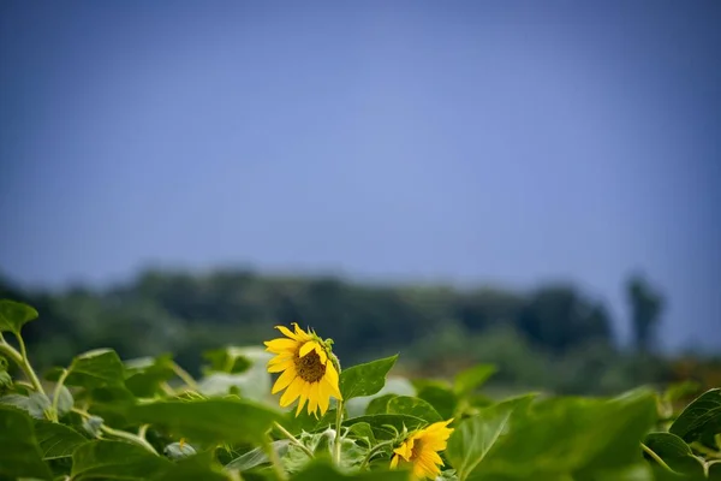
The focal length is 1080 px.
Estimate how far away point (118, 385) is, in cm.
205.8
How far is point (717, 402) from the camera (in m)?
1.770
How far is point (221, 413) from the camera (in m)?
1.308
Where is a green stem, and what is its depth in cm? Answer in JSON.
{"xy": [121, 433], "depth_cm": 173.9}
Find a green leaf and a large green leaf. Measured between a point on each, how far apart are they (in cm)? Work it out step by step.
Green leaf: at (209, 419), depth ≈ 131.9 cm
Large green leaf: at (572, 439), depth ≈ 131.0 cm
Offset in the image plane ≈ 44.3 cm
Depth offset = 131.9 - 131.0 = 0.9 cm
Straight-line distance = √(offset in the image plane² + depth offset²) = √(44.3² + 0.9²) = 44.3 cm
